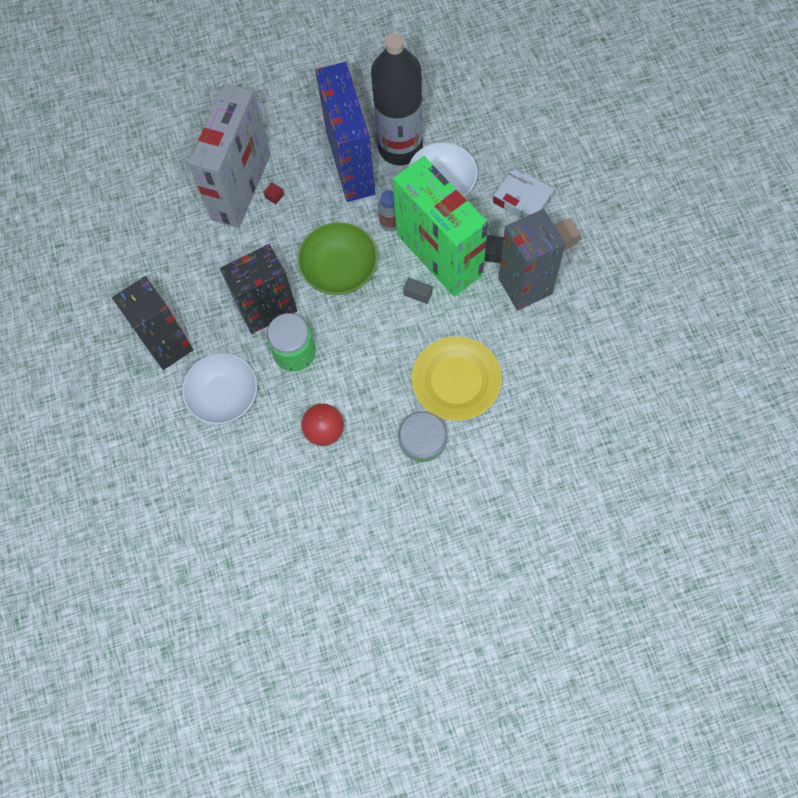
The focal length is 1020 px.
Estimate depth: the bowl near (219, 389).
~1.83 m
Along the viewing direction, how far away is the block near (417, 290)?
~1.85 m
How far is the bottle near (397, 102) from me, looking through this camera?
~1.78 m
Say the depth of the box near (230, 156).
~1.78 m
